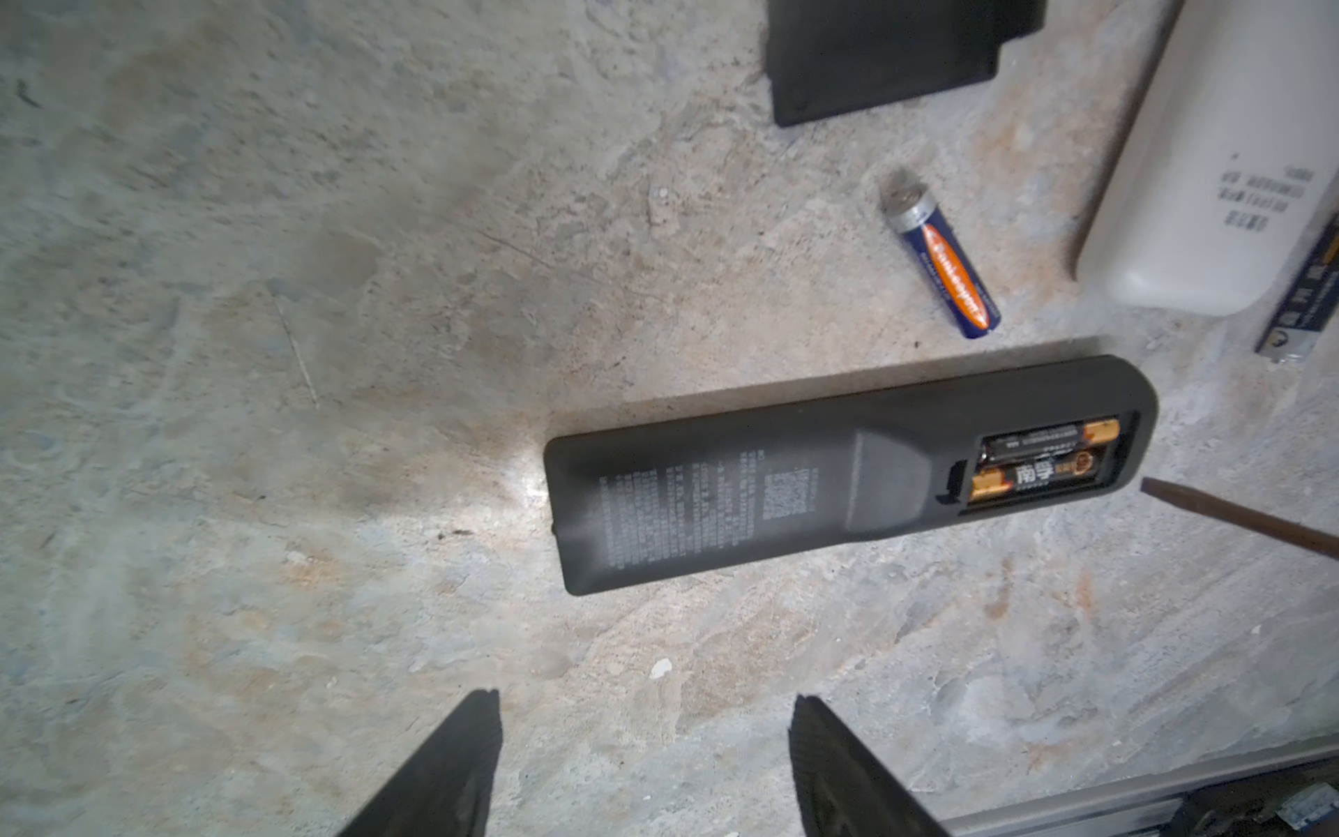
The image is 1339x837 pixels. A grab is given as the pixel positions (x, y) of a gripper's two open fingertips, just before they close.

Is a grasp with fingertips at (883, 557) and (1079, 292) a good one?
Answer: No

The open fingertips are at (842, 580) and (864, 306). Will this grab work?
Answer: Yes

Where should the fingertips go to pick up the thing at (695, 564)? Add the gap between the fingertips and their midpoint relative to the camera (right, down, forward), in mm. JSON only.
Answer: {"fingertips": [[840, 556], [861, 345]], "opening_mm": 65, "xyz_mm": [60, 5, 139]}

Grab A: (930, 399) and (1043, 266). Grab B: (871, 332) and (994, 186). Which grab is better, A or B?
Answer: B

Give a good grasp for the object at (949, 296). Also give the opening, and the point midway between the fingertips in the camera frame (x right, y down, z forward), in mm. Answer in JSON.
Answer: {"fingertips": [[888, 315], [984, 216]], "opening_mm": 32, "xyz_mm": [76, -44, 122]}

